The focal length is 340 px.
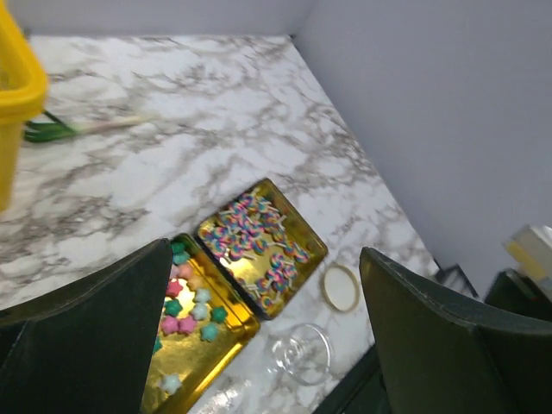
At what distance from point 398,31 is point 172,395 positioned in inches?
31.54

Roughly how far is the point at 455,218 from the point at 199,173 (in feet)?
1.98

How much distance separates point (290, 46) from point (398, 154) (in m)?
0.40

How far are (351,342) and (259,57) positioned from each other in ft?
2.11

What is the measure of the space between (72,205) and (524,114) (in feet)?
2.58

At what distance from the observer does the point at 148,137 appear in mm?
545

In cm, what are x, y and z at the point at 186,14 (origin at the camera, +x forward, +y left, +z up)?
(64.5, 17.7, 38.0)

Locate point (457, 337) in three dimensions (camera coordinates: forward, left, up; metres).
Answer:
(0.064, -0.035, -0.024)

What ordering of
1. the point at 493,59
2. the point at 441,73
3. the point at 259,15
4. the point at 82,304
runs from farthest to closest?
the point at 259,15 > the point at 441,73 > the point at 493,59 > the point at 82,304

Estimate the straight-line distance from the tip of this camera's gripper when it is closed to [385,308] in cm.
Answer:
5.8

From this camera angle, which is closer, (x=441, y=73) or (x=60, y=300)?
(x=60, y=300)

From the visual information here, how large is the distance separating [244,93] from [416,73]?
1.250ft

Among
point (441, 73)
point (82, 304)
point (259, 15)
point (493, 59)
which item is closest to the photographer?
point (82, 304)

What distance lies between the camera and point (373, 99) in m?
0.83

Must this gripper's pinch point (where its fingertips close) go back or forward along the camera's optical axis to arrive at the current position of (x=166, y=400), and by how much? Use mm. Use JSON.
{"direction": "forward", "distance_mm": 247}

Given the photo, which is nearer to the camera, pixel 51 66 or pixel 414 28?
pixel 51 66

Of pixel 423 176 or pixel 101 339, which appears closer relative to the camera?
pixel 101 339

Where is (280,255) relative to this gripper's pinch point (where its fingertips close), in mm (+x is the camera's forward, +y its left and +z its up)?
(422, -10, -56)

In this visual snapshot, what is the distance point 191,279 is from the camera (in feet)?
1.54

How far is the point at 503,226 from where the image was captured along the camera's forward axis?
0.73 meters

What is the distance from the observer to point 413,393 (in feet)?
0.29

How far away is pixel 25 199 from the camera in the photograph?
1.372 ft

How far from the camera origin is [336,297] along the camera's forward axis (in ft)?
2.00

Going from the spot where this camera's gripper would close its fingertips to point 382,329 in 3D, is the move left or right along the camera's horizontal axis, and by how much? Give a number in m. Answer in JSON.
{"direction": "right", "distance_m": 0.042}

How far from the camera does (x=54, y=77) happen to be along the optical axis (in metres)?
0.51

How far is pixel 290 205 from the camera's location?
1.891 ft

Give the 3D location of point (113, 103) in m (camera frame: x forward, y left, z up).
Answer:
(0.538, 0.265, 0.174)
